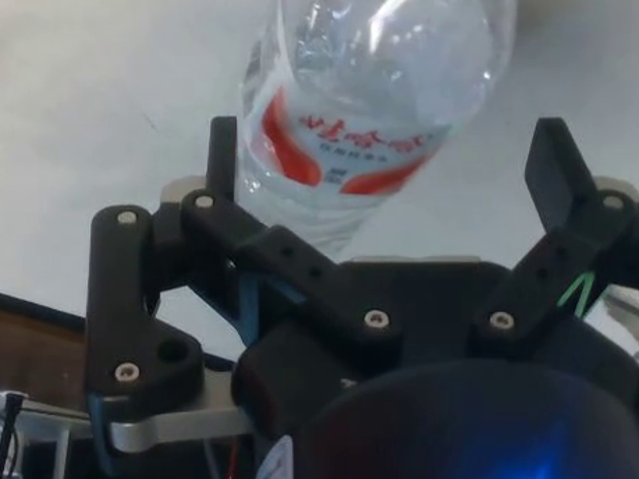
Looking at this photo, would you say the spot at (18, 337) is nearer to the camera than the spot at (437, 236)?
No

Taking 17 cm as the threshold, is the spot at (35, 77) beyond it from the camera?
Yes

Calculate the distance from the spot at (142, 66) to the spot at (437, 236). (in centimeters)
19.4 cm

